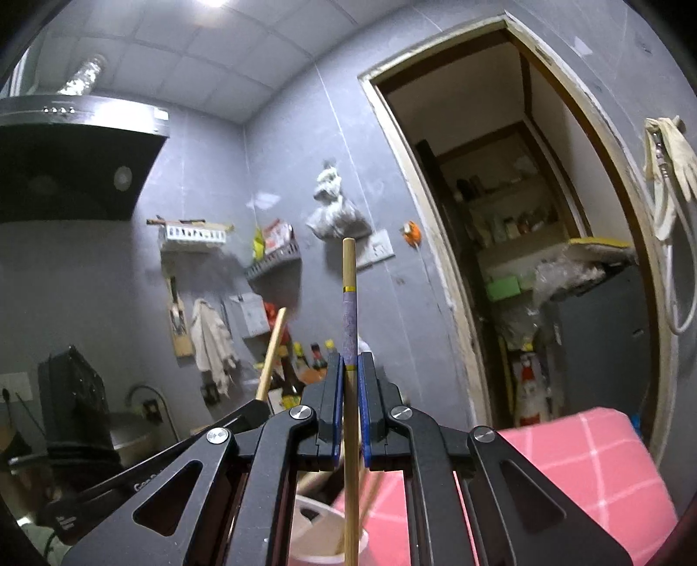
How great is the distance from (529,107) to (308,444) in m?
2.171

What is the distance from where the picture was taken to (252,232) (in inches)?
47.73

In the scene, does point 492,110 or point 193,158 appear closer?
point 193,158

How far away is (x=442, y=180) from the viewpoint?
1.520 meters

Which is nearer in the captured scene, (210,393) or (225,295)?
(210,393)

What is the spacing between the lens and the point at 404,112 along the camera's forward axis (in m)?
1.524

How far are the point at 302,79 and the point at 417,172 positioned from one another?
869 mm

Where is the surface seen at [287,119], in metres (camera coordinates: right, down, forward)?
(-0.286, -0.845, 1.104)

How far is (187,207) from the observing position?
948 mm

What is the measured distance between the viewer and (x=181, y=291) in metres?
0.851

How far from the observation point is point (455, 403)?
74.7cm

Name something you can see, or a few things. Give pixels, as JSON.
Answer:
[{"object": "range hood", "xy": [74, 153]}, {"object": "purple band", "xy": [350, 314]}, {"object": "white cup", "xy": [318, 536]}, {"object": "pink checked cloth", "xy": [588, 462]}]

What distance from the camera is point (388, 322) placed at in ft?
2.846

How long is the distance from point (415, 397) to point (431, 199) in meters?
0.651

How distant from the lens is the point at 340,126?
3.068 ft

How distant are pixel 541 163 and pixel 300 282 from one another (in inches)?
74.38

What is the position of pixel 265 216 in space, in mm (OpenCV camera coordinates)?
(-378, -351, 1197)

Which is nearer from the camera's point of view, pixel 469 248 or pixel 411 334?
pixel 411 334
